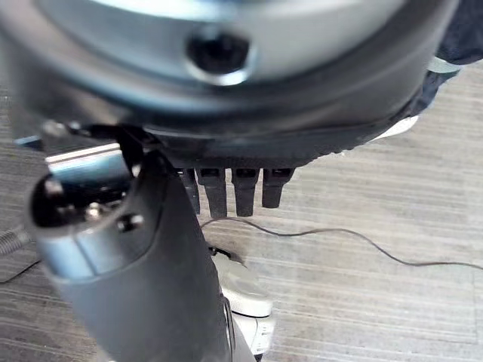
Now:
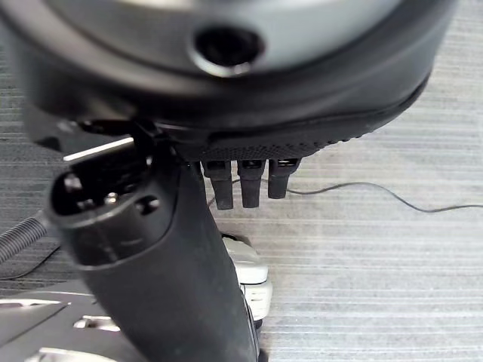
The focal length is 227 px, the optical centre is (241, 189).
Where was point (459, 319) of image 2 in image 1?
out of view
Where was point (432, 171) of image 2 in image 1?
[413, 225]
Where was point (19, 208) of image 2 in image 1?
[10, 219]
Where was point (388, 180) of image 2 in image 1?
[367, 230]
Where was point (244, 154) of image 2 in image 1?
on the gripper
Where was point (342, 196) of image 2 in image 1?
[319, 241]
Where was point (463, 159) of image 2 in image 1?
[447, 216]
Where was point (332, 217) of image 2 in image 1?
[307, 261]
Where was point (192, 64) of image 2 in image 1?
moved
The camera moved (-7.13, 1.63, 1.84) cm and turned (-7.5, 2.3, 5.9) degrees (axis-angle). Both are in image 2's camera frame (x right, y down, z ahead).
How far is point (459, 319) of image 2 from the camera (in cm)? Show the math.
Same point in image 1: out of view, so can't triangulate
Depth by eye ~ 55.2 cm
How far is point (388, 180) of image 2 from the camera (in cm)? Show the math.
Same point in image 1: (367, 230)
Lens distortion: small
Without the rotation = (367, 230) rotated by (7.5, -2.3, -5.9) degrees = (356, 187)
Shift in x = 356 - 388 = -32 px
Pixels from centre = 356 - 241 = 115 px
Depth = (focal length * move right - pixels from centre * move ahead) / shift = (227 * (-7.13) - 115 * 1.84) / (-32) = (-1618.51 - 211.6) / (-32) = -1830.11 / (-32) = 57.2 cm
